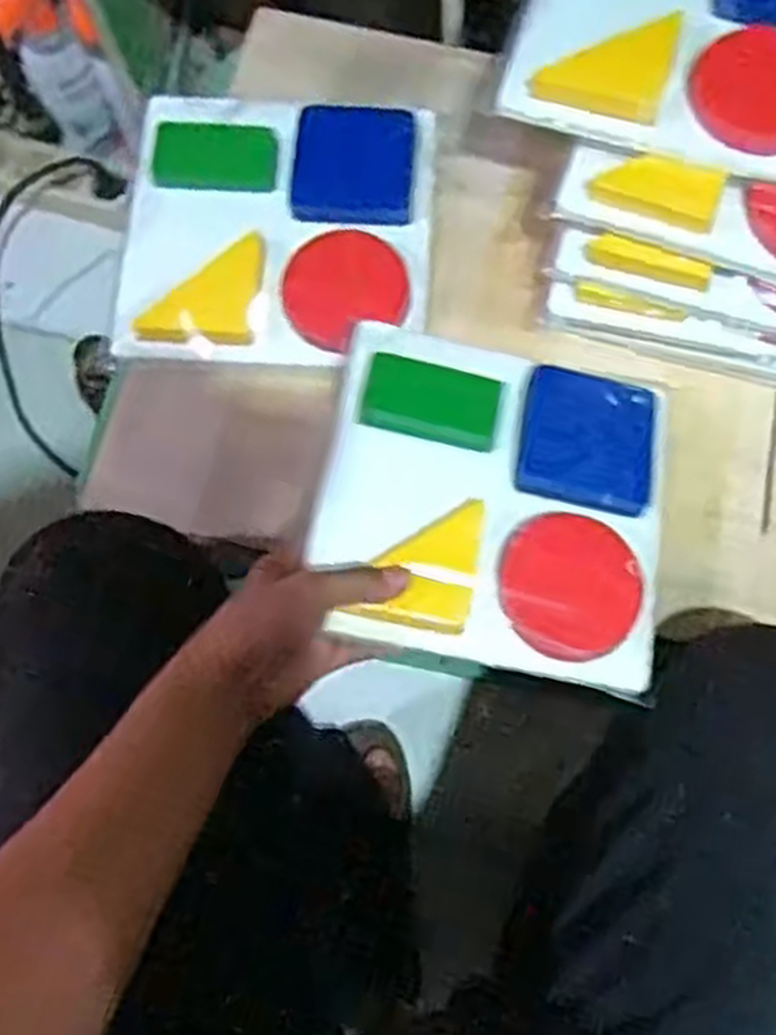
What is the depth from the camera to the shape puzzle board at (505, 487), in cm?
58.2
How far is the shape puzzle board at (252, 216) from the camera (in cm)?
66.9
